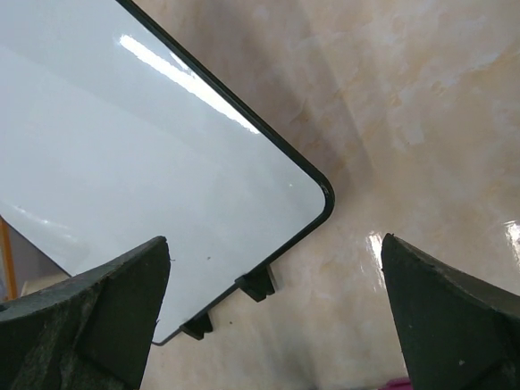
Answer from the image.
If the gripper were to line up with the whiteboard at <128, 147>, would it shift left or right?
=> left
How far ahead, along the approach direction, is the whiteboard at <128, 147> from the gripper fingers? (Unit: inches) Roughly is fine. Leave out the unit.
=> 5
